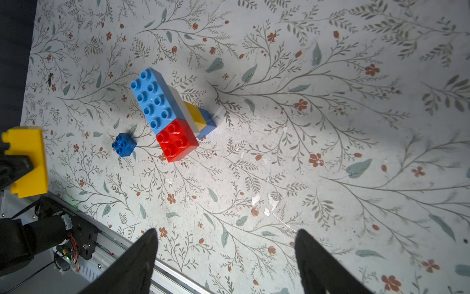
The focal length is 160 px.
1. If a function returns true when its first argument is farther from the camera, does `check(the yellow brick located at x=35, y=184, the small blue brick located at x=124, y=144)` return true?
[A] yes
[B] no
B
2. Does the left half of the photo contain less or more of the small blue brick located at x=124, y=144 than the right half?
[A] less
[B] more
B
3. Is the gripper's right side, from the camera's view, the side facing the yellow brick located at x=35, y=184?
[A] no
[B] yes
A
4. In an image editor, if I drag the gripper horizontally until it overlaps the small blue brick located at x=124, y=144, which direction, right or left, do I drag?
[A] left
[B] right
A
